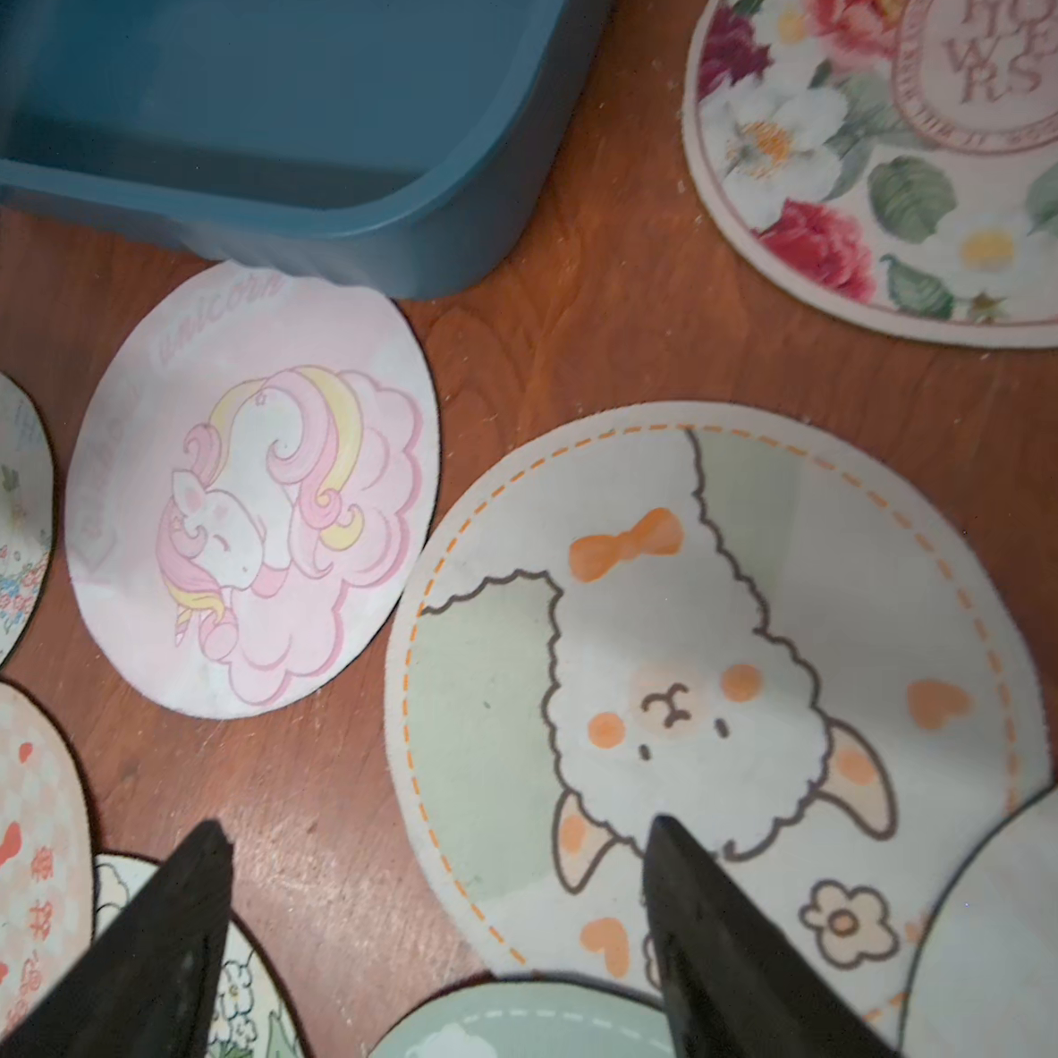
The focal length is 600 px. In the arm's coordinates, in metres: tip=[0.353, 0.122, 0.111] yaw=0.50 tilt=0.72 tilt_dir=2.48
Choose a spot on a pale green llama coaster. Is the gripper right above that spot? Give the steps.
Pale green llama coaster: pixel (706, 692)
Spot straight below the gripper: (552, 749)
Error right in the picture ≈ 0.046 m
Error up in the picture ≈ 0.018 m
Picture right, in the arm's axes = (cos(yaw), sin(yaw)) = (cos(0.50), sin(0.50)) = (0.878, 0.479)
Picture up, in the arm's axes = (-sin(yaw), cos(yaw)) = (-0.479, 0.878)
Move = error right × picture right + error up × picture up = 0.046 × (0.878, 0.479) + 0.018 × (-0.479, 0.878) = (0.032, 0.038) m
New position = tip + move = (0.353, 0.122) + (0.032, 0.038) = (0.385, 0.160) m
Distance to move = √(0.032² + 0.038²) = 0.050 m
Lined up (within 0.02 m)? 0.050 ≥ 0.02, so no
